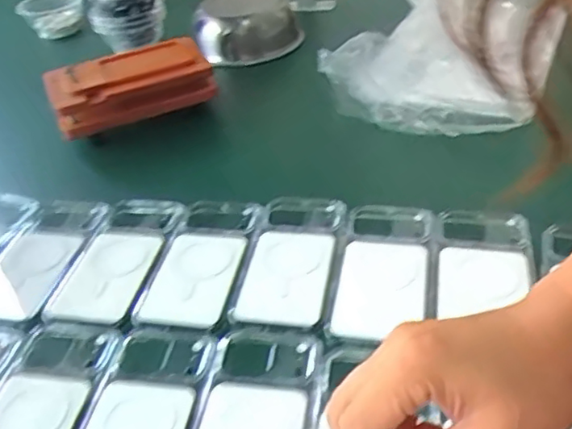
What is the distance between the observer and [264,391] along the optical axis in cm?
42.9

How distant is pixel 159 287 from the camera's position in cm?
50.7

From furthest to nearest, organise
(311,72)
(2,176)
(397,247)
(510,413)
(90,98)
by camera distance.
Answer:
(2,176) > (311,72) > (90,98) > (397,247) > (510,413)

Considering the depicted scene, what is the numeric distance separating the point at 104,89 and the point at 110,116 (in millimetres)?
33

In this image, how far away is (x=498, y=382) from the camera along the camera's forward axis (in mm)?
237

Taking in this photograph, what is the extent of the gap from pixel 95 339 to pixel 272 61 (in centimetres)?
54.6

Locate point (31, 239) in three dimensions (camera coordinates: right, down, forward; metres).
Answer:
(-0.254, 0.025, 0.588)

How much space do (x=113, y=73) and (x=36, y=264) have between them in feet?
0.935

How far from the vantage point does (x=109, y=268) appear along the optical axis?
54.4 cm

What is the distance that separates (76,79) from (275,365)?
0.466m

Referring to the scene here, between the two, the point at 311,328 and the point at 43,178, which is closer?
the point at 311,328

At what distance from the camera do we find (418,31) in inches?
34.23

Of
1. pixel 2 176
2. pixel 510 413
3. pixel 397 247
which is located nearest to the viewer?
pixel 510 413

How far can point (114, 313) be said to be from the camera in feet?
1.656

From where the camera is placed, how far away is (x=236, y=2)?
0.933m

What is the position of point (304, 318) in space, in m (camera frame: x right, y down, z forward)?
(0.015, 0.084, 0.483)

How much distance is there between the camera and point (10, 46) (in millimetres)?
1004

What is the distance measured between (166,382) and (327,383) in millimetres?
120

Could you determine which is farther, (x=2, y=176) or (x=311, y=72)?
(x=2, y=176)

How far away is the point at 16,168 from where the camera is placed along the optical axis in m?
1.199

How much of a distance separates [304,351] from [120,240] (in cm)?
23.0

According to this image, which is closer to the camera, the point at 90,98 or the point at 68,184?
the point at 90,98

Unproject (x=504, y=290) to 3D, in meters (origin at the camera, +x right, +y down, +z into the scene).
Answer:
(0.178, 0.062, 0.487)
